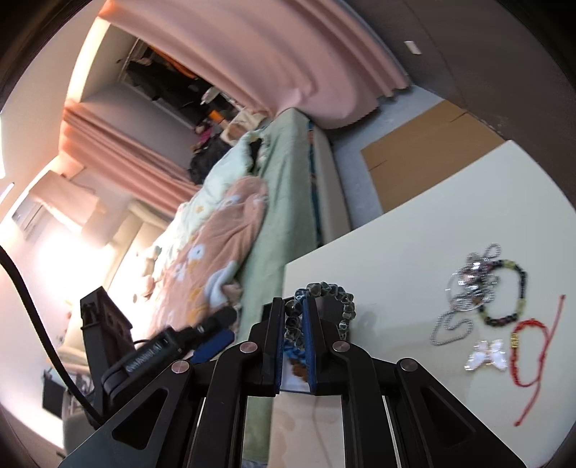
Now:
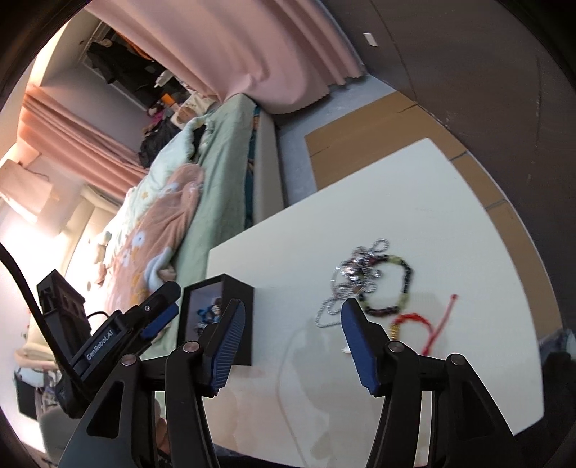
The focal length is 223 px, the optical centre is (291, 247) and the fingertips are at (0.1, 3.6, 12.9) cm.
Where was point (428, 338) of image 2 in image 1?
[544, 343]
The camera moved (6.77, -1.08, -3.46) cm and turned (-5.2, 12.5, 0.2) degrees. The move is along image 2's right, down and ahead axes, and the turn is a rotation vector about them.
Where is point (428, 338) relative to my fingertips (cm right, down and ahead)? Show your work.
In image 1: (544, 343)
Lens distortion: too large to triangulate
Depth ≈ 15.7 cm
Right of the camera ≈ 12.1 cm
Down from the camera ≈ 8.0 cm
Offset = (right, down, depth) - fingertips = (12.1, 8.0, 15.7) - (0.1, 3.6, 12.9) = (12.0, 4.4, 2.8) cm
Between the fingers? no
